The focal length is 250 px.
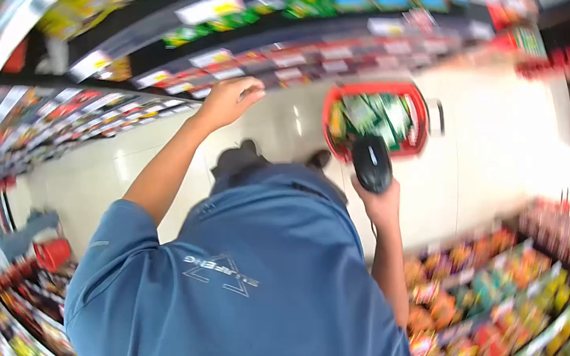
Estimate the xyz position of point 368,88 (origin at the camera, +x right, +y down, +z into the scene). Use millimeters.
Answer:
(352, -366, 925)

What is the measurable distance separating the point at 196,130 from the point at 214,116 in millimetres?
40

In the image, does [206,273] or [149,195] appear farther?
[149,195]

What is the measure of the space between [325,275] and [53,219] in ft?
8.14

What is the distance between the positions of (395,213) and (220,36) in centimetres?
58.3

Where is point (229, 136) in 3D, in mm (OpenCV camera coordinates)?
(-301, -227, 1289)

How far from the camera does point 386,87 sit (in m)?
0.90

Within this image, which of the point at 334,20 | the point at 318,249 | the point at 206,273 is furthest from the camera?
the point at 334,20

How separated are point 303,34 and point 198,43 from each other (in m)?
0.30

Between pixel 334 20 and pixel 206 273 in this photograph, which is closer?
pixel 206 273

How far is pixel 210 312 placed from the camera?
170 millimetres

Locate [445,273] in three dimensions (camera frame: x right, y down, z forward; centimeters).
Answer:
(88.1, 52.0, 103.9)

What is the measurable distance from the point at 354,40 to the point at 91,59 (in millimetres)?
729

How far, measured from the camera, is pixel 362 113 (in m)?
0.94

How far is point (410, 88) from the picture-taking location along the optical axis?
0.90 meters

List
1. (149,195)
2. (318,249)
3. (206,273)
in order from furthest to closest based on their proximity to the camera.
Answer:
(149,195) > (318,249) > (206,273)

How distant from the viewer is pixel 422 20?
45.1cm

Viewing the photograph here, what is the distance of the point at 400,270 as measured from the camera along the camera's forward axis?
1.304ft

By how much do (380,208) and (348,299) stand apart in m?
0.20

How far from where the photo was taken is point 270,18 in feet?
1.73

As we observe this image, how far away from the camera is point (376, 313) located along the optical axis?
24.1cm

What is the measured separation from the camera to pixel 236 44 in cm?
60.4
